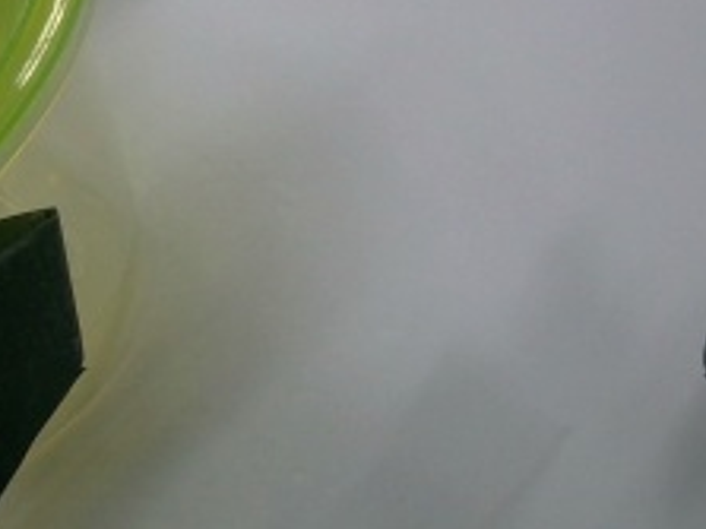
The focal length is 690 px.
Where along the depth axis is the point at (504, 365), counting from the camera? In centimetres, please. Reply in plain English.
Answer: The point at (504, 365) is at a depth of 12.8 centimetres.
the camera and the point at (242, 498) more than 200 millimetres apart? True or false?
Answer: False
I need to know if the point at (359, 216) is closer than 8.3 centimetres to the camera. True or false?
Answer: False
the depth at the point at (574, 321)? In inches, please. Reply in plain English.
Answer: Seen from the camera, the point at (574, 321) lies at a depth of 5.2 inches.
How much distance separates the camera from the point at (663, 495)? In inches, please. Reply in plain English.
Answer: The point at (663, 495) has a depth from the camera of 4.6 inches.
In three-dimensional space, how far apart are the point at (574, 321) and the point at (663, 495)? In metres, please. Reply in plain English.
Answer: The real-world distance between the point at (574, 321) and the point at (663, 495) is approximately 0.034 metres.
